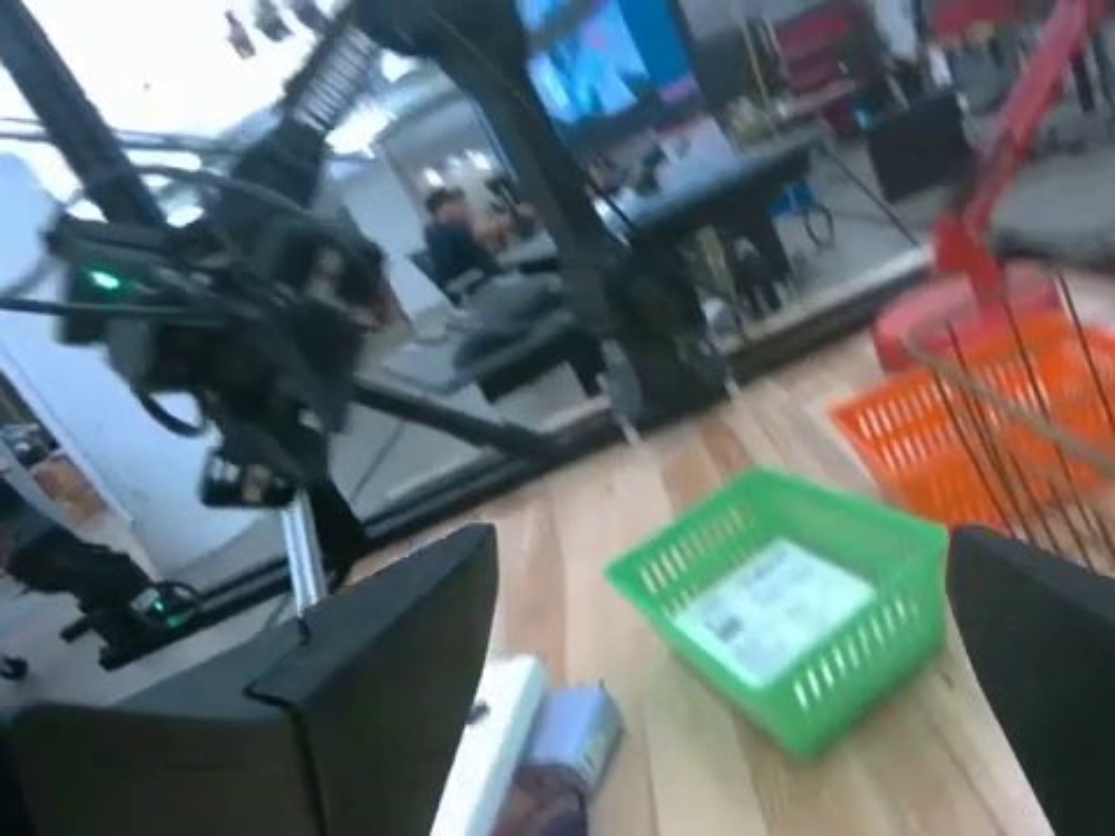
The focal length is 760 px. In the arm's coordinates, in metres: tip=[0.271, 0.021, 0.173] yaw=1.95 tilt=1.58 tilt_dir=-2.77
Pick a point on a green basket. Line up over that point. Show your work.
Green basket: pixel (779, 591)
Going straight down, the gripper lands: below the picture
Error right in the picture ≈ -0.008 m
Error up in the picture ≈ 0.243 m
Picture right, in the arm's axes = (cos(yaw), sin(yaw)) = (cos(1.95), sin(1.95)) = (-0.370, 0.929)
Picture up, in the arm's axes = (-sin(yaw), cos(yaw)) = (-0.929, -0.370)
Move = error right * picture right + error up * picture up = -0.008 * (-0.370, 0.929) + 0.243 * (-0.929, -0.370) = (-0.223, -0.097) m
New position = tip + move = (0.271, 0.021) + (-0.223, -0.097) = (0.048, -0.076) m
Distance to move = sqrt((-0.223)^2 + (-0.097)^2) = 0.243 m
Already lined up (within 0.02 m)? 0.243 >= 0.02, so no
